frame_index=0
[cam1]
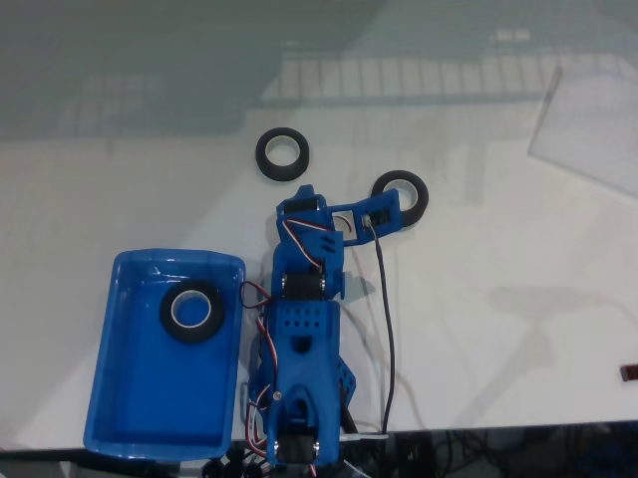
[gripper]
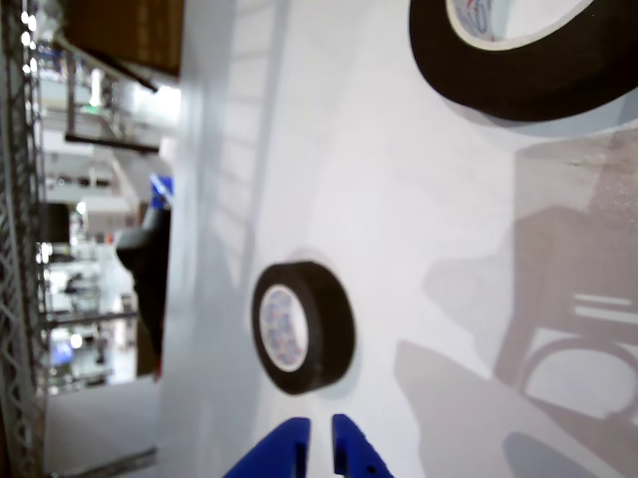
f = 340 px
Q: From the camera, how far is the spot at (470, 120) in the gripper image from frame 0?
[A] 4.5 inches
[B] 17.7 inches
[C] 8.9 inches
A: [A]
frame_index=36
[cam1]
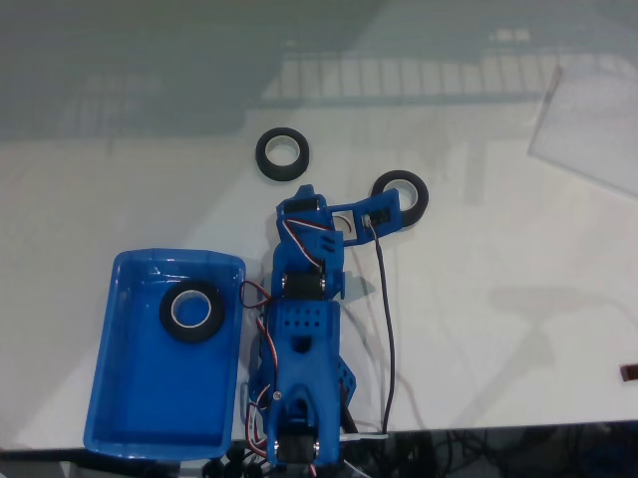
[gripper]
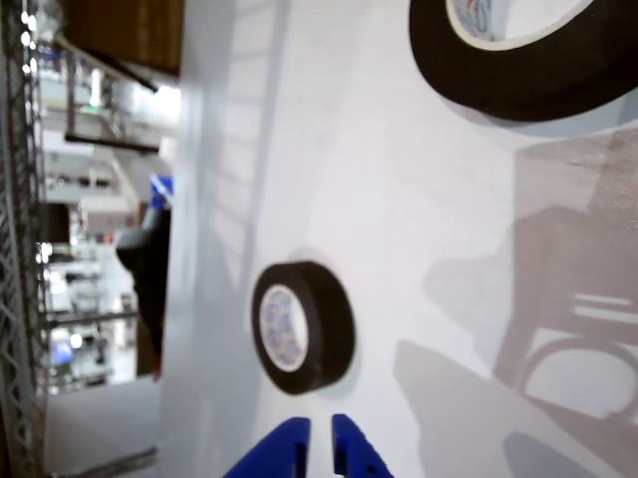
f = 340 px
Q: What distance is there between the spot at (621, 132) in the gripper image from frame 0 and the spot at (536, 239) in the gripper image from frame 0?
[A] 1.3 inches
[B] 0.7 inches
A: [A]
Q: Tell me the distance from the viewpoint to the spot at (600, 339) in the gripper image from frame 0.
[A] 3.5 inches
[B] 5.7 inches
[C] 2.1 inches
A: [A]
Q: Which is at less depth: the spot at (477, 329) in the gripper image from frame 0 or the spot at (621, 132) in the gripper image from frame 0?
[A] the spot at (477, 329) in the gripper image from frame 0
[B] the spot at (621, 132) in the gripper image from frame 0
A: [B]
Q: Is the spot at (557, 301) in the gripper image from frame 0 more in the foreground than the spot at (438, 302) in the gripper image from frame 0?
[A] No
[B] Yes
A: [B]
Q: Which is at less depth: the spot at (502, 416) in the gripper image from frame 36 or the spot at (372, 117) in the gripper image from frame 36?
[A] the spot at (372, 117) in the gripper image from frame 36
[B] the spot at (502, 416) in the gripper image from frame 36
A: [B]
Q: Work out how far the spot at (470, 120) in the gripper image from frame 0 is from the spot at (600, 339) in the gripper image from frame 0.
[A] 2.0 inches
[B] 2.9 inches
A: [B]
